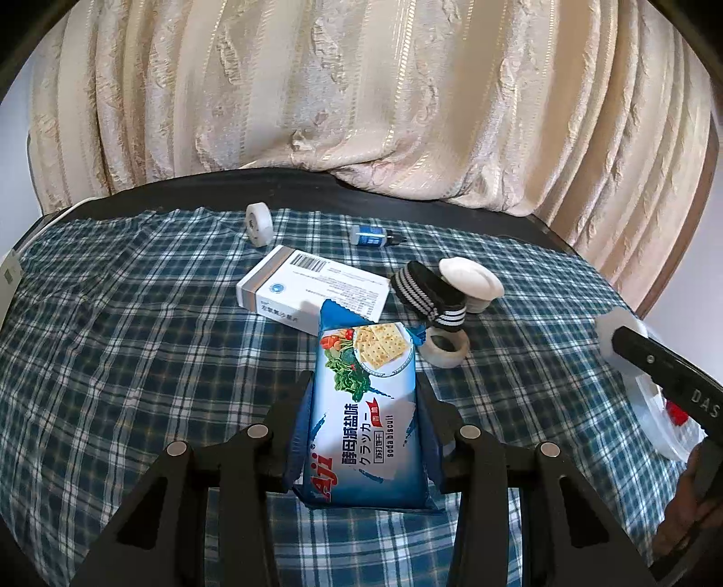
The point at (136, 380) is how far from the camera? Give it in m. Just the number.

0.13

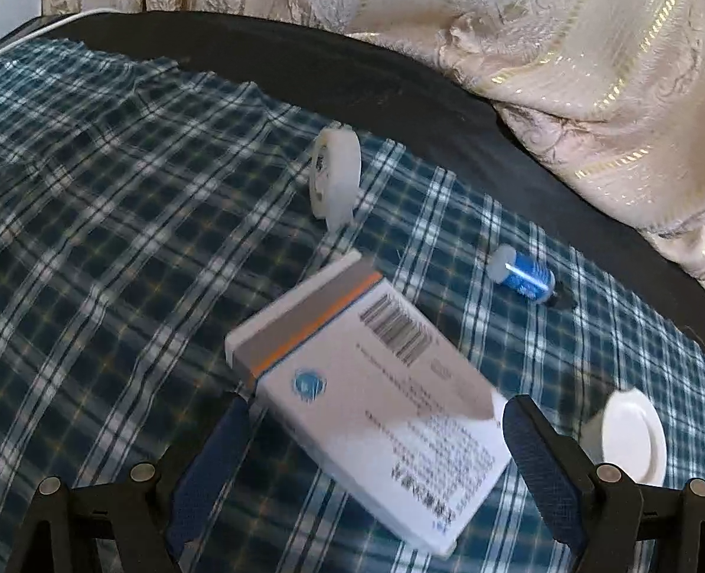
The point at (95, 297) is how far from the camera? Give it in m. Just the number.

0.12

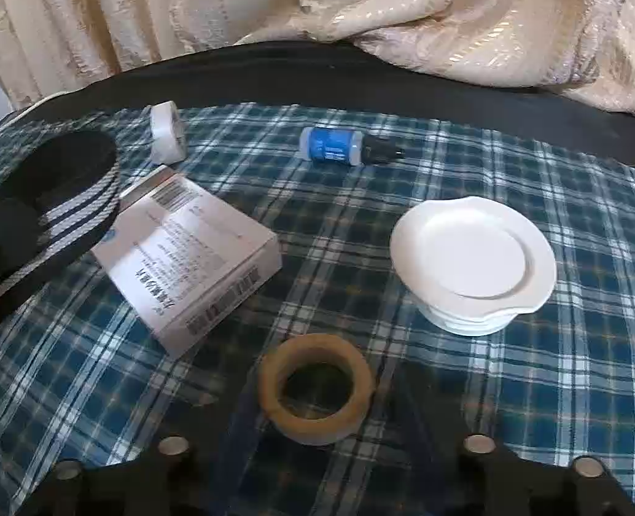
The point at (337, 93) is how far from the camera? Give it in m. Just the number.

0.29

